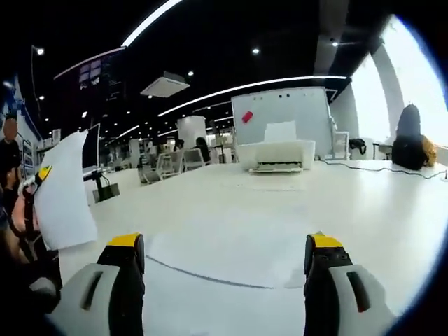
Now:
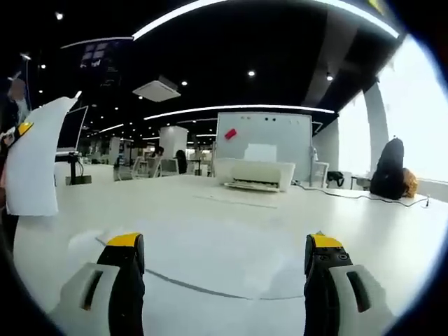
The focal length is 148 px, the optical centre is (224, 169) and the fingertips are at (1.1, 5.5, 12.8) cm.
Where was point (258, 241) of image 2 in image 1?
[282, 230]
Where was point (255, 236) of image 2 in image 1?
[279, 225]
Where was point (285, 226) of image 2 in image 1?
[309, 209]
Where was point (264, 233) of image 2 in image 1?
[288, 221]
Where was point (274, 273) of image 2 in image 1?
[295, 261]
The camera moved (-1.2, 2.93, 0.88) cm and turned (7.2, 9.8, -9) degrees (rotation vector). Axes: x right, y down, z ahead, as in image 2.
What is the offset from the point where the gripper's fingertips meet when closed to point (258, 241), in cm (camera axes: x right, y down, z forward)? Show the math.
Same point in image 1: (282, 230)
Lens distortion: too large to triangulate
Depth ≈ 22.1 cm
Right of the camera ≈ 5.7 cm
Down from the camera ≈ 11.9 cm
Offset = (right, down, depth) - fingertips = (5.7, 11.9, 22.1) - (1.1, 5.5, 12.8) = (4.6, 6.4, 9.3) cm
Between the fingers? no
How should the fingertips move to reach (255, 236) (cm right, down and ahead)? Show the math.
Same point in image 1: (279, 225)
Lens distortion: small
With the camera's turn undone = (279, 225) rotated by (-7.2, -9.8, 9) degrees = (243, 251)
Parallax in y = 251 - 236 = 15 px
Pixels from centre = 251 - 169 = 82 px
Depth = (focal length · move down - pixels from centre · move ahead) / parallax = (148 · 2.93 - 82 · 0.88) / 15 = (433.64 - 72.16) / 15 = 361.48 / 15 = 24.1 cm
Right of the camera ≈ 5.5 cm
Down from the camera ≈ 11.9 cm
Offset = (right, down, depth) - fingertips = (5.5, 11.9, 24.1) - (1.1, 5.5, 12.8) = (4.4, 6.4, 11.3) cm
Between the fingers? no
